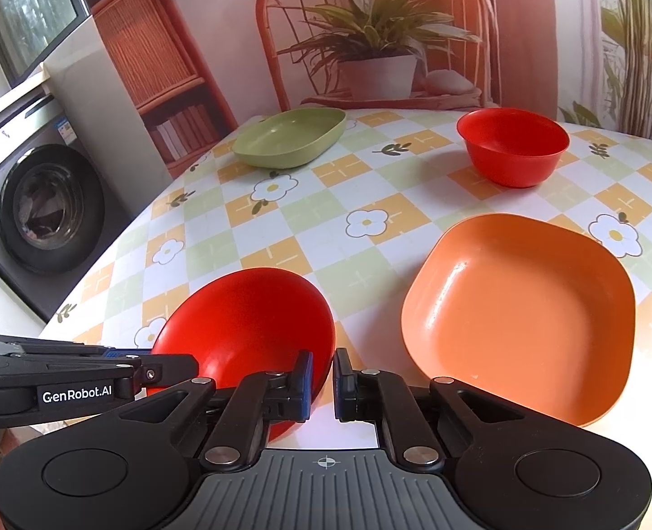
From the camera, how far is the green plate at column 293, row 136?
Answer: Looking through the camera, the green plate at column 293, row 136 is about 18.8 in away.
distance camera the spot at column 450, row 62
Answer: The z-distance from the camera to the spot at column 450, row 62 is 19.4 in.
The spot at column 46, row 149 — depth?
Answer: Measured from the camera, the spot at column 46, row 149 is 34.6 in away.
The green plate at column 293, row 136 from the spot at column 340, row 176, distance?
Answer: Straight-line distance, the green plate at column 293, row 136 to the spot at column 340, row 176: 5.9 in.
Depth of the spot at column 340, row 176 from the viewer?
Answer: In camera coordinates, the spot at column 340, row 176 has a depth of 14.9 in.
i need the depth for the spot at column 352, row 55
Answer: The estimated depth of the spot at column 352, row 55 from the camera is 21.0 in.
